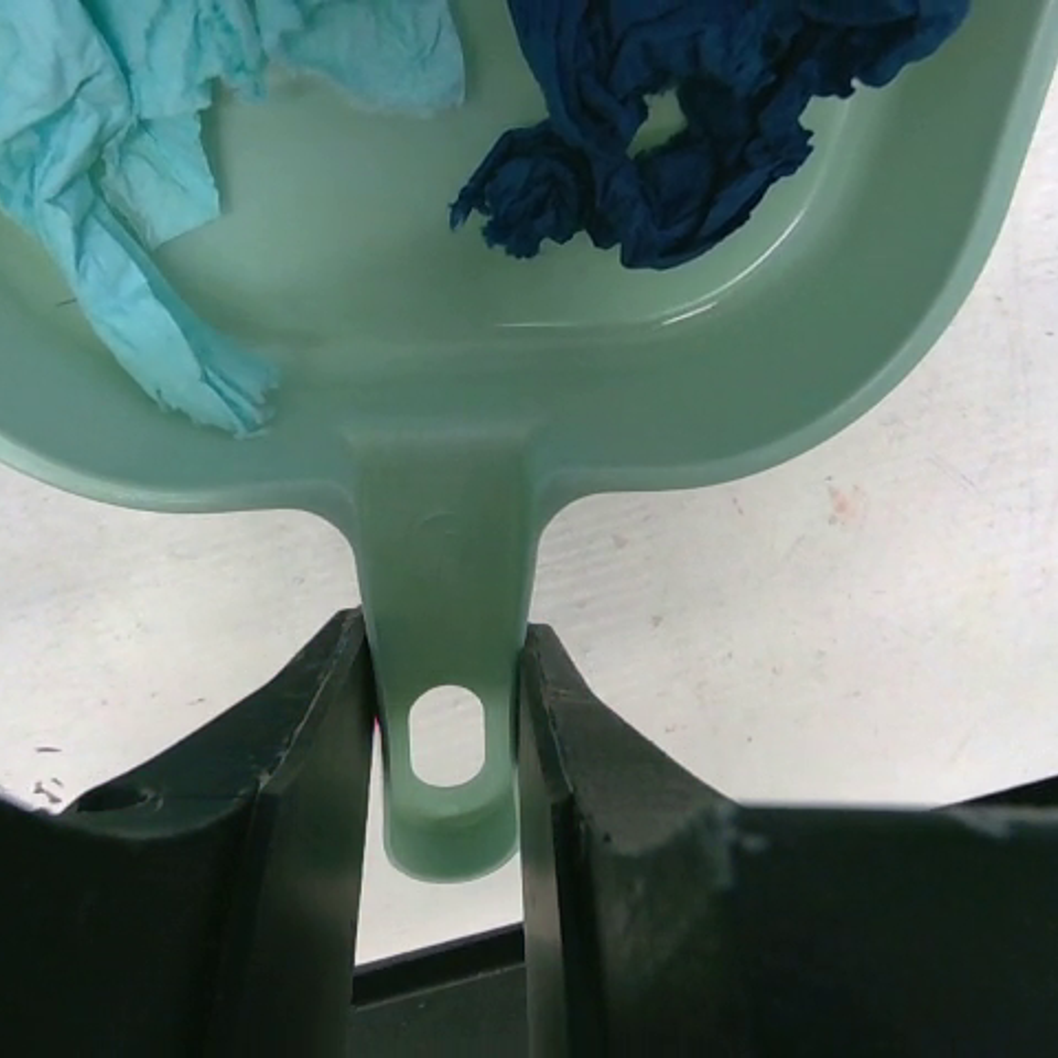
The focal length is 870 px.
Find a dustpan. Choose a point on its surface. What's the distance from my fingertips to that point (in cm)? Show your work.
Where the fingertips would meet: at (446, 638), depth: about 14.9 cm
Dustpan: at (472, 391), depth: about 13.1 cm
Forward = object depth - fingertip depth = 13.1 - 14.9 = -1.8 cm
Right of the fingertips: about 0.5 cm
Down from the fingertips: about -3.9 cm
Distance = sqrt(forward^2 + right^2 + down^2) = sqrt((-1.8)^2 + 0.5^2 + (-3.9)^2) = 4.3 cm
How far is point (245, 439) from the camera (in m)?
0.124
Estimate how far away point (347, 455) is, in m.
0.121
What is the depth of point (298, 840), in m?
0.083
